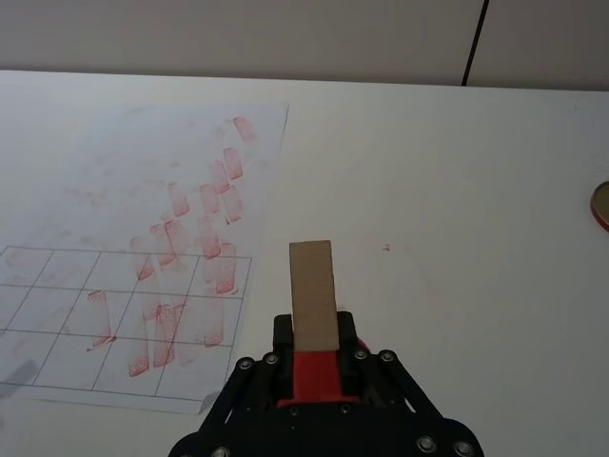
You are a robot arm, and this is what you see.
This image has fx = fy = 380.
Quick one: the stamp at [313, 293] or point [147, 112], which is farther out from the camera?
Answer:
That's point [147, 112].
